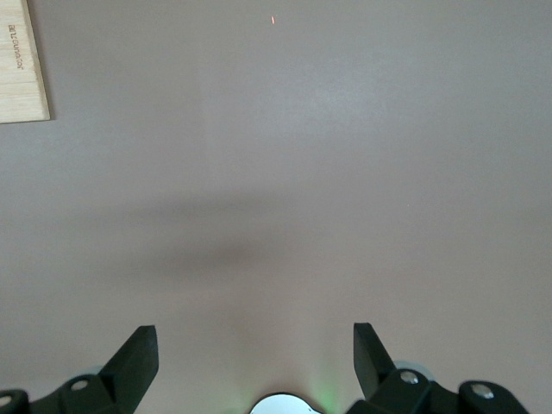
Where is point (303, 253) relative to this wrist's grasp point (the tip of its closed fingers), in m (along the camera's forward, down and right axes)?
(0.487, 0.027, 0.059)

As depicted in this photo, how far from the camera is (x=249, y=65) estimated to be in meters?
0.580

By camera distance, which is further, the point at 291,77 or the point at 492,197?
the point at 492,197

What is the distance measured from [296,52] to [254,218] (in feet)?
1.004

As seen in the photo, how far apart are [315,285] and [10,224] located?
0.602m

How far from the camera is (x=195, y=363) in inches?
27.55

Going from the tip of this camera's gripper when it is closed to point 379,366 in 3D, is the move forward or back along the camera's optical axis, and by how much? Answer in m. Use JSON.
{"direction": "back", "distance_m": 0.050}

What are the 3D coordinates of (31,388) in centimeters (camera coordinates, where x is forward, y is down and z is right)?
(71.1, 38.7, -52.9)

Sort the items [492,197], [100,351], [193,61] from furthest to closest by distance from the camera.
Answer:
[100,351]
[492,197]
[193,61]

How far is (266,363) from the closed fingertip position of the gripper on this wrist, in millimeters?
599

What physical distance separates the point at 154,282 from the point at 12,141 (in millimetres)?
366

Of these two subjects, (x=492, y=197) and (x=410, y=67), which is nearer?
(x=410, y=67)

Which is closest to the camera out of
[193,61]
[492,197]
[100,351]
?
[193,61]

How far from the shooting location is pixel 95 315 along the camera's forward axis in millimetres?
677

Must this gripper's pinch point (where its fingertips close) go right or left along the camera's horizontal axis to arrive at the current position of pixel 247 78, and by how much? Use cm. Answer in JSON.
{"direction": "left", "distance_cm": 4.2}

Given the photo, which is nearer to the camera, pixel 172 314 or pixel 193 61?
pixel 193 61

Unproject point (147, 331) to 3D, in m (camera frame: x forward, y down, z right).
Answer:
(0.155, 0.058, -0.061)

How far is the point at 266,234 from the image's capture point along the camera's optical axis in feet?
2.108

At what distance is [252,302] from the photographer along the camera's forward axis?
67.1 centimetres

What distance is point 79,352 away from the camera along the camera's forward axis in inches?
27.34

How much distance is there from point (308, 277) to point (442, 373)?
1.199 feet

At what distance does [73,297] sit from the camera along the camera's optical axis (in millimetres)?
669

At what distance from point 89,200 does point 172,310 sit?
0.268 m

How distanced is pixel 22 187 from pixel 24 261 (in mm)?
149

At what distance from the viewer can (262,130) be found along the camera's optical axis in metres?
0.603

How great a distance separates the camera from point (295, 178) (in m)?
0.620

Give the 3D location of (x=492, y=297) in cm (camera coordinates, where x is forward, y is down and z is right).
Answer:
(67.0, 18.0, 43.5)
